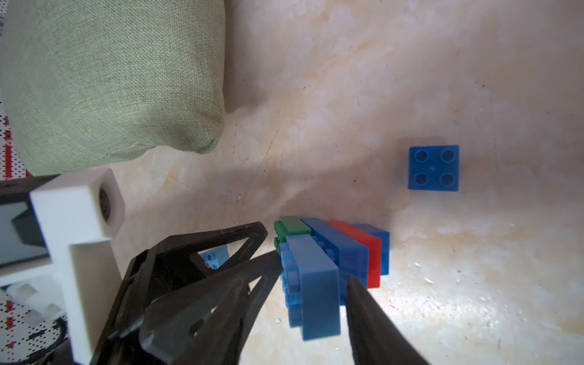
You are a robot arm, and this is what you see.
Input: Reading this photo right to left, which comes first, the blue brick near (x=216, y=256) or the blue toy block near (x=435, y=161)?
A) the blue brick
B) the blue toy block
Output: B
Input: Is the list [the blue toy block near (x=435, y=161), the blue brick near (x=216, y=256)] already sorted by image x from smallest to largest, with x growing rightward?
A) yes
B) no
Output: B
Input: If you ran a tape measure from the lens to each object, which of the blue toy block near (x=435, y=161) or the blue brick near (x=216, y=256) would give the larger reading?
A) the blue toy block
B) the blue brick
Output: B
